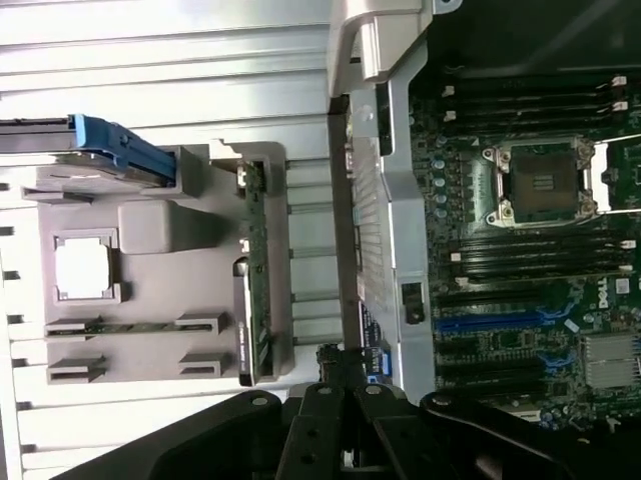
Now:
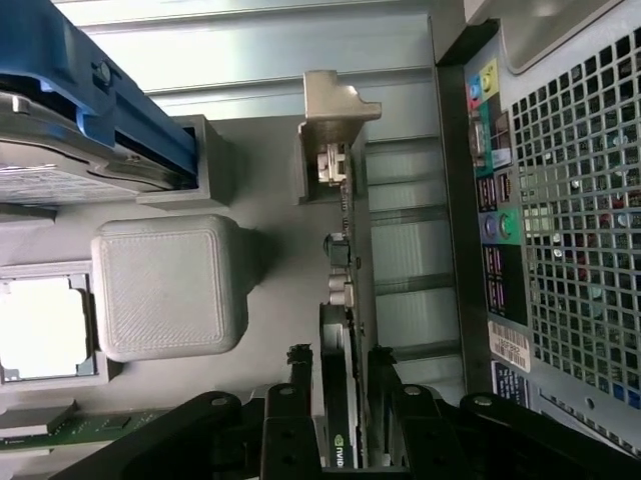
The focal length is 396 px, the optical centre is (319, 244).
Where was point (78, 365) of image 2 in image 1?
[103, 291]
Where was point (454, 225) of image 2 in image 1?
[336, 214]
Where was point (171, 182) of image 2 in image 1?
[160, 183]
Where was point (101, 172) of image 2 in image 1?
[122, 178]
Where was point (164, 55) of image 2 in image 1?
[162, 102]
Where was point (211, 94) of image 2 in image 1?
[190, 127]
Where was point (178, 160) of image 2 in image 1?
[164, 171]
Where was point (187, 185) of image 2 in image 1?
[171, 184]
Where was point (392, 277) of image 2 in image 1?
[301, 247]
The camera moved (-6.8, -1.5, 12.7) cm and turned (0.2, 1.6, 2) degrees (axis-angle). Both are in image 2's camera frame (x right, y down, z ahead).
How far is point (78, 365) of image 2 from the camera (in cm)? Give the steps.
In image 1: (103, 291)
Lens distortion: small
Corrected for the turn = (103, 291) rotated by (-0.2, -1.6, -2) degrees = (90, 301)
Disparity in y = 301 - 365 = -64 px
Pixels from centre = 301 - 244 = 57 px
Depth = (focal length * move down - pixels from centre * move ahead) / disparity = (396 * (-1.5) - 57 * 12.7) / (-64) = (-594 - 723.9) / (-64) = -1317.9 / (-64) = 20.6 cm
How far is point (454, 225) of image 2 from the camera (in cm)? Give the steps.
In image 1: (336, 214)
Lens distortion: small
Corrected for the turn = (336, 214) rotated by (-0.2, -1.6, -2) degrees = (324, 215)
Disparity in x = 324 - 454 = -130 px
Pixels from centre = 324 - 319 = 5 px
Depth = (focal length * move right - pixels from centre * move ahead) / disparity = (396 * (-6.8) - 5 * 12.7) / (-130) = (-2692.8 - 63.5) / (-130) = -2756.3 / (-130) = 21.2 cm
